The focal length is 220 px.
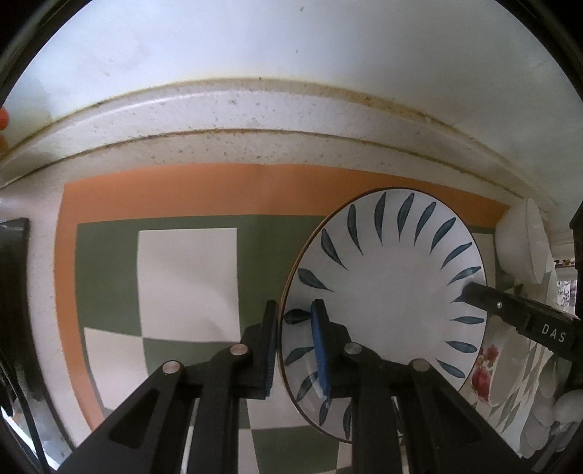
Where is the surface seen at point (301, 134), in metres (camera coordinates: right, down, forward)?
(0.007, -0.094, 0.168)

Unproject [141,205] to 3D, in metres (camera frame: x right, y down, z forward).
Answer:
(-0.115, -0.032, 0.139)

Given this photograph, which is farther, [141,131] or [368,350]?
[141,131]

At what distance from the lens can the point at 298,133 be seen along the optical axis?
168 mm

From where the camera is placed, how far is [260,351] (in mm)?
80

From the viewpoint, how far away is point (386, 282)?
144 mm

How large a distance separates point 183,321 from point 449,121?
0.957 ft

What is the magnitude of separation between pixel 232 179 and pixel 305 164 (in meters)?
0.057

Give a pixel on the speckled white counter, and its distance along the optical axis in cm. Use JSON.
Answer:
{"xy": [218, 113], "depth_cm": 14.8}

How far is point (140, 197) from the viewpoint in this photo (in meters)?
0.139

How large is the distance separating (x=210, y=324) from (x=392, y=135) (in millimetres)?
224

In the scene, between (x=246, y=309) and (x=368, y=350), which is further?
(x=246, y=309)

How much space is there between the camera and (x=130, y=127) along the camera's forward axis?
13.5 centimetres

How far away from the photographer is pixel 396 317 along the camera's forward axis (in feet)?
0.471

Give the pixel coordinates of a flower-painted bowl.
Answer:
[502,368]

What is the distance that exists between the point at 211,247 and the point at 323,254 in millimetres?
75

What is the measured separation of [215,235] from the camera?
0.484 ft

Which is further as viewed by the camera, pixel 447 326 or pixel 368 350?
pixel 447 326

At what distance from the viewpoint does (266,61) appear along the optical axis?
11.3 cm
